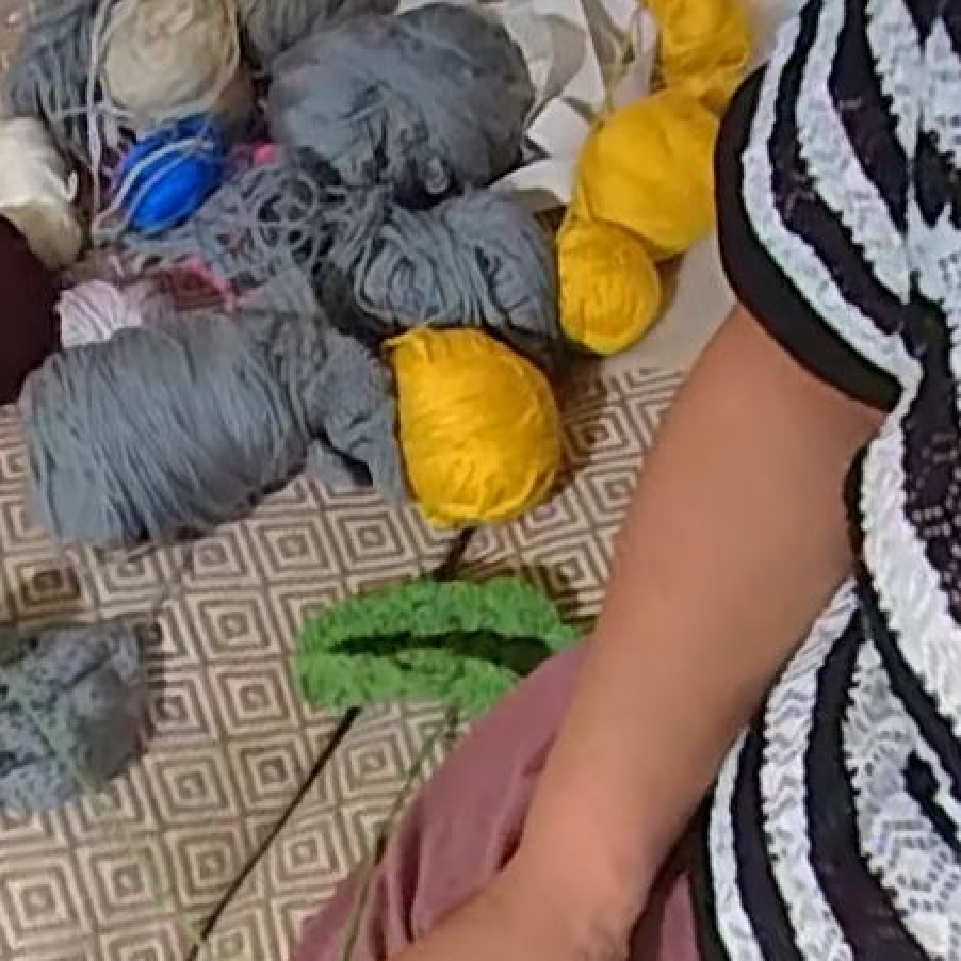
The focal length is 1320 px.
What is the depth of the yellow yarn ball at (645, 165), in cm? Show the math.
Opposite edges: (656, 92), (657, 259)
Actual size ≈ 8.4 cm
Apparent size = sqrt((657 - 656)^2 + (259 - 92)^2) = 167 px
Distance from the camera = focal length * actual size / apparent size = 1320 * 8.4 / 167 = 66.4 cm
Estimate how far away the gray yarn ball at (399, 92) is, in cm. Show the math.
Opposite edges: (266, 103), (533, 103)
Actual size ≈ 13.7 cm
Apparent size = 533 - 266 = 267 px
Distance from the camera = focal length * actual size / apparent size = 1320 * 13.7 / 267 = 67.7 cm
